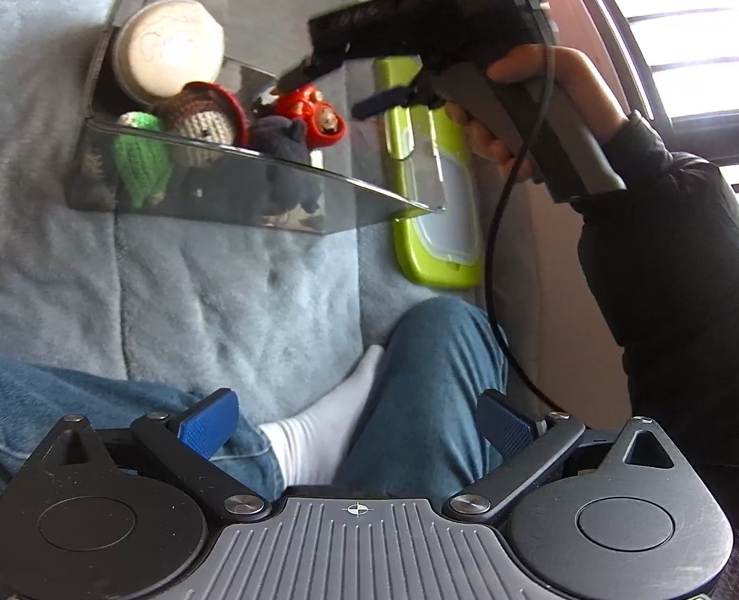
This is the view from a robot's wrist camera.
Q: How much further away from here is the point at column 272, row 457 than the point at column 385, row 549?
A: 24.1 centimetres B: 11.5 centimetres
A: A
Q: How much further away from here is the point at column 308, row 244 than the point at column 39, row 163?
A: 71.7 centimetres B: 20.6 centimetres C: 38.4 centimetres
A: B
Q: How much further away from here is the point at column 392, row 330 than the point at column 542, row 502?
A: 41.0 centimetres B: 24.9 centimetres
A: A
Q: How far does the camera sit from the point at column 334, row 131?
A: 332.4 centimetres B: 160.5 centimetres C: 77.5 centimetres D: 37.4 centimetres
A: D
